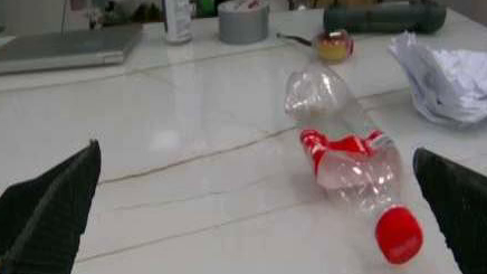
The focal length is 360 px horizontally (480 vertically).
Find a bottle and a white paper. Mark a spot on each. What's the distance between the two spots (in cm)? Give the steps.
Bottle: at (350, 159), depth ≈ 31.8 cm
White paper: at (456, 79), depth ≈ 40.3 cm
Offset across the image ≈ 16.6 cm
Depth offset = 40.3 - 31.8 = 8.5 cm
Distance = sqrt(offset across the image^2 + depth offset^2) = sqrt(16.6^2 + 8.5^2) = 18.6 cm
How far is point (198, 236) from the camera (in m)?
0.311
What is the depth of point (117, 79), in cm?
61.0
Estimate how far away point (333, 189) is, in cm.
33.1
